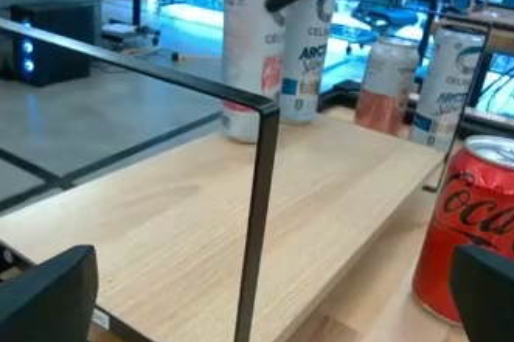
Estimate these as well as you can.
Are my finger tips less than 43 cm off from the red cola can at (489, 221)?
Yep.
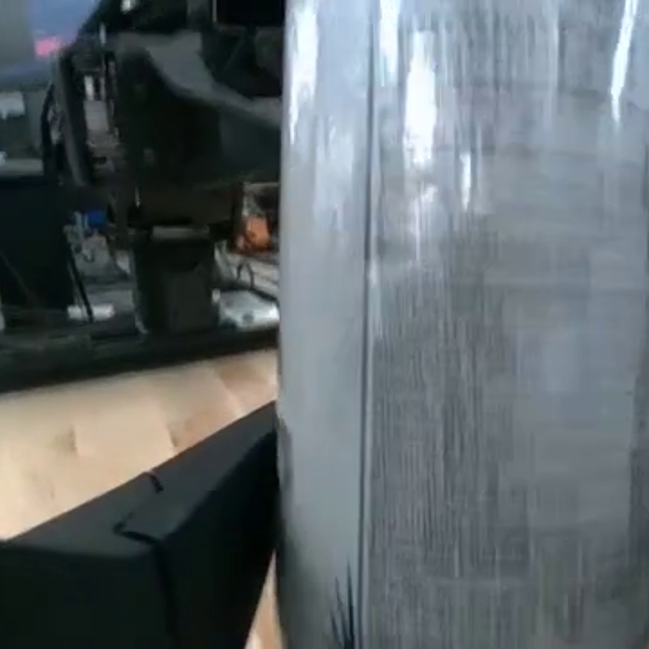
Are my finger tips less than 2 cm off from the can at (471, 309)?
Nope.
